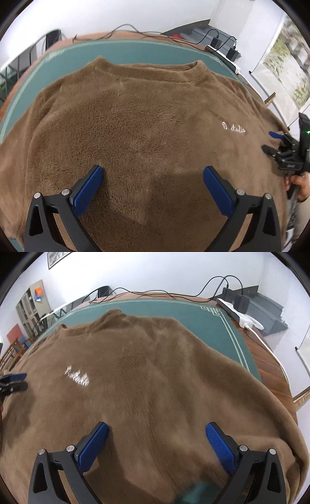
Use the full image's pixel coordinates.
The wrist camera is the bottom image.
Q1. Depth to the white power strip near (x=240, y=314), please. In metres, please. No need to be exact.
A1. 0.28 meters.

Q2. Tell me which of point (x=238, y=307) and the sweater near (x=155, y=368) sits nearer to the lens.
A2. The sweater near (x=155, y=368).

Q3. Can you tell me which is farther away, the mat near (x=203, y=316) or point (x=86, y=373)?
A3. The mat near (x=203, y=316).

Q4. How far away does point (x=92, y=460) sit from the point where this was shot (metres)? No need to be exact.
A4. 0.07 meters.

